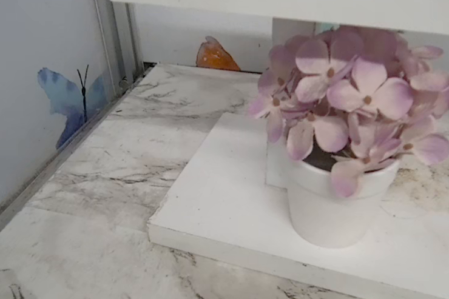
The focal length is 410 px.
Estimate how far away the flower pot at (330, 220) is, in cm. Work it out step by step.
Real size ≈ 5.2 cm
Opposite edges: (288, 204), (379, 204)
Size in pixels = 379 − 288 = 91 px
Depth = focal length × real size / size in pixels = 410 × 5.2 / 91 = 23.4 cm
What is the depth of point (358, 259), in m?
0.245
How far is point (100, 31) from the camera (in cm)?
47.8
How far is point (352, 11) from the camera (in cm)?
15.6
